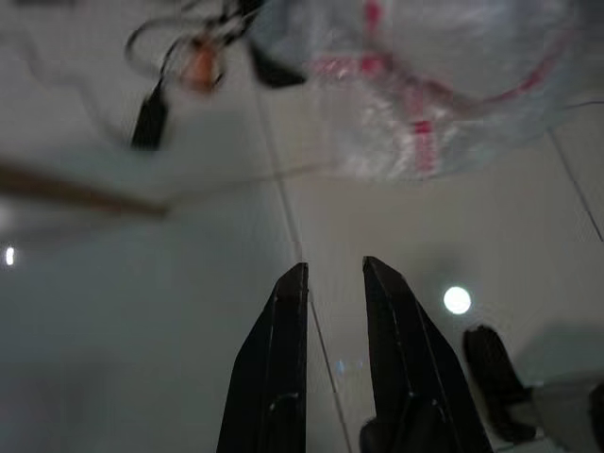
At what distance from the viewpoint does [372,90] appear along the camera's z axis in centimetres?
73.9

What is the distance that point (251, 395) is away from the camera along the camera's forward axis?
6.8 cm

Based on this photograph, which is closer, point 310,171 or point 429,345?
point 429,345

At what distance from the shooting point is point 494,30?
1.879ft

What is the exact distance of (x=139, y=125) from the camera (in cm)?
81.8

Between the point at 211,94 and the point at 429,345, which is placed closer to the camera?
the point at 429,345

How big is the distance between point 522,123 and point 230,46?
63.6 cm

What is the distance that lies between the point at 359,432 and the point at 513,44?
689 mm

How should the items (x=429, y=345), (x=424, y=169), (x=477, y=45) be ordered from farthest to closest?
(x=424, y=169)
(x=477, y=45)
(x=429, y=345)

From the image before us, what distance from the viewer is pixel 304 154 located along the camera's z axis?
2.612ft

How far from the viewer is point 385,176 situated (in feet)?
2.503

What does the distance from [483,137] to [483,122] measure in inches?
1.18

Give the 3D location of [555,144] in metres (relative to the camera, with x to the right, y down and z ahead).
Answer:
(0.517, -0.165, 0.804)

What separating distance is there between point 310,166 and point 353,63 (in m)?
0.212

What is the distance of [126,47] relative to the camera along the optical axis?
87.9 cm

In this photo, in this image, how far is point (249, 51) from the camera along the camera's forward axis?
85.3cm

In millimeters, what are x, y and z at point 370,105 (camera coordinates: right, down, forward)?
(121, -229, 744)

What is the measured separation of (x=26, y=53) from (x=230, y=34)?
47.7 centimetres

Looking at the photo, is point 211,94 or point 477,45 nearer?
point 477,45

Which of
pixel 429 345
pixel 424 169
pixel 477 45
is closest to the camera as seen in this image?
pixel 429 345

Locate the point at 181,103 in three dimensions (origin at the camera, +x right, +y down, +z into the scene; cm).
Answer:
(-27.5, -26.4, 84.1)

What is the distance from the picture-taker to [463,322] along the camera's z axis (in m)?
0.710

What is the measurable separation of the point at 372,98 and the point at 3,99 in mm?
822
